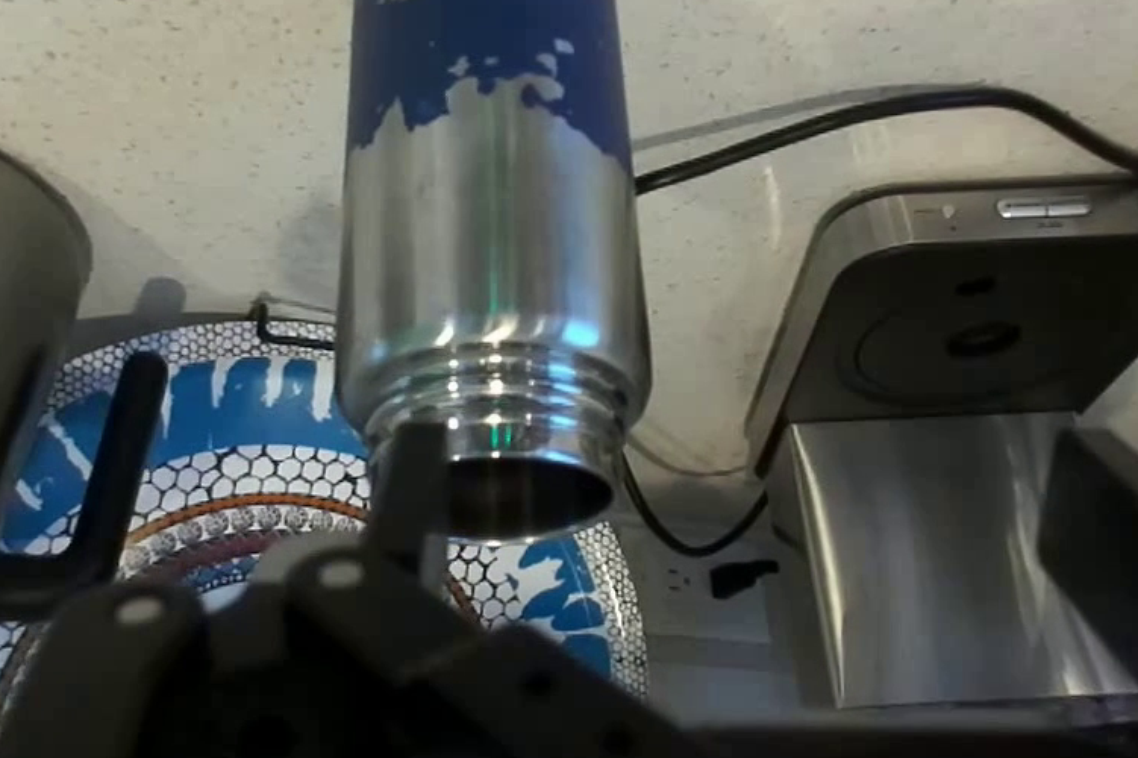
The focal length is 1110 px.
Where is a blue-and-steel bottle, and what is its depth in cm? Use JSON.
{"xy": [496, 167], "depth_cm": 24.0}
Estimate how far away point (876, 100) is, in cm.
43.2
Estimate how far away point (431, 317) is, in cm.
23.0
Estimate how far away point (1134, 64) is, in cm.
42.3
